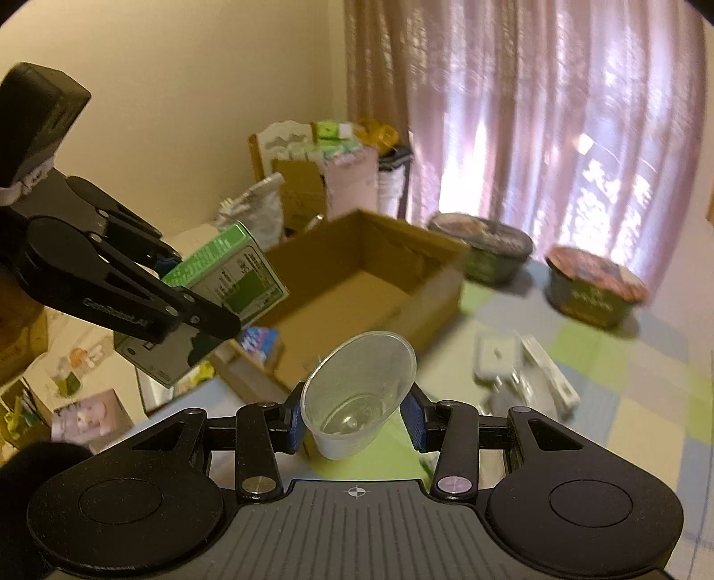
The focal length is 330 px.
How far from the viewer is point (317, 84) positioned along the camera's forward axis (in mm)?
1701

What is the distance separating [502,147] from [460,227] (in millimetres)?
1010

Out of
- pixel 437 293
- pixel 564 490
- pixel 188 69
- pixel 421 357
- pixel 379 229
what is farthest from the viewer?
pixel 188 69

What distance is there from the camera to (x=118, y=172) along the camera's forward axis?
1.15 m

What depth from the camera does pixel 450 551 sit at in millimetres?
40

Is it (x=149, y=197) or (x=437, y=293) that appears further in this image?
(x=149, y=197)

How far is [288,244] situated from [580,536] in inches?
18.60

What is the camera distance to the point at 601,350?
17.22 inches

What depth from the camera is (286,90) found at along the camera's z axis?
62.34 inches

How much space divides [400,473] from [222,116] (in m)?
1.73

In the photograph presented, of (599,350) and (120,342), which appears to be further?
(599,350)

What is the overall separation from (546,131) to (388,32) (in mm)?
992

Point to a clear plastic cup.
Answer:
(357, 393)

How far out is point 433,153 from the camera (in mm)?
1549

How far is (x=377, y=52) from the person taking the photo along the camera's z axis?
1.46 m

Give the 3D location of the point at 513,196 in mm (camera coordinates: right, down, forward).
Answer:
(755, -522, 1375)

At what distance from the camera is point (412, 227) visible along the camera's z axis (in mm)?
499

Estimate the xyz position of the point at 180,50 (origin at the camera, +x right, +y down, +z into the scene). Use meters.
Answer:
(-0.811, -1.204, 1.049)
